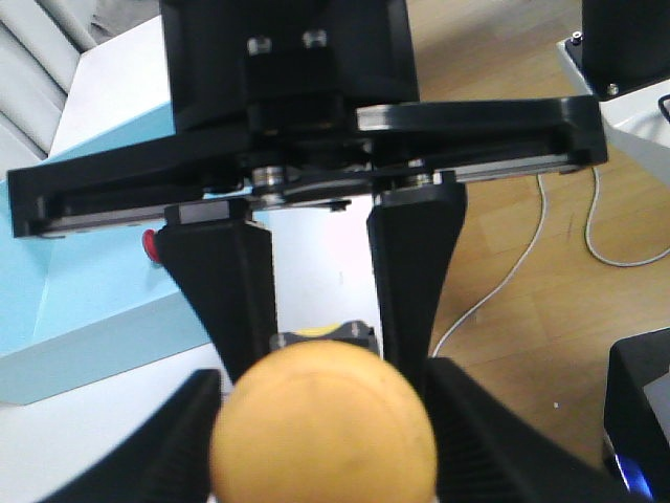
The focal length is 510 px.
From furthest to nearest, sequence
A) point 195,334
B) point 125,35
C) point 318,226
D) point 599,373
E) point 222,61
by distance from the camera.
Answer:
point 599,373, point 125,35, point 318,226, point 195,334, point 222,61

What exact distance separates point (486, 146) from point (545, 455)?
3.40 inches

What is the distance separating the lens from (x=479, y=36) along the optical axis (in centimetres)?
164.3

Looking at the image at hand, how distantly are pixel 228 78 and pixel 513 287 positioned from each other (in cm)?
122.1

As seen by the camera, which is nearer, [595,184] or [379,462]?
[379,462]

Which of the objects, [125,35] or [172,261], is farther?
[125,35]

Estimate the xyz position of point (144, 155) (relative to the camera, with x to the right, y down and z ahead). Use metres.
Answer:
(-0.049, -0.019, 0.132)

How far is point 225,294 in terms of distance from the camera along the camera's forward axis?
0.134 metres

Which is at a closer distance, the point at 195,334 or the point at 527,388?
the point at 195,334

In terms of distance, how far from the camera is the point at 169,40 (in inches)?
5.23

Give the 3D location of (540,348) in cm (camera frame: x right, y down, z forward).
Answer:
(45.5, 26.6, 114.6)

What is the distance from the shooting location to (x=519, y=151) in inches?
5.60

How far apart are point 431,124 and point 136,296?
1.599 ft

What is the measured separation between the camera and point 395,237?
13.4 cm

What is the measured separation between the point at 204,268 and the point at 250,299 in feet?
0.048

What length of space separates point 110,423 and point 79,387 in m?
0.063

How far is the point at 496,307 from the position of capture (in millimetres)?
1231

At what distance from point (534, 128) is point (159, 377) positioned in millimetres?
436

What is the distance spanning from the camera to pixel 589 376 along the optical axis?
1077 mm

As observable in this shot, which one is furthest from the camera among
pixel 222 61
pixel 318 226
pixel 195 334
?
pixel 318 226

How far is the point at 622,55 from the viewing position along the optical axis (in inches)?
14.75

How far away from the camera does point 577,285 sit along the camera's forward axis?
1.184 metres

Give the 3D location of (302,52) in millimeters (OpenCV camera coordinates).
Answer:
(-7, -37, 108)
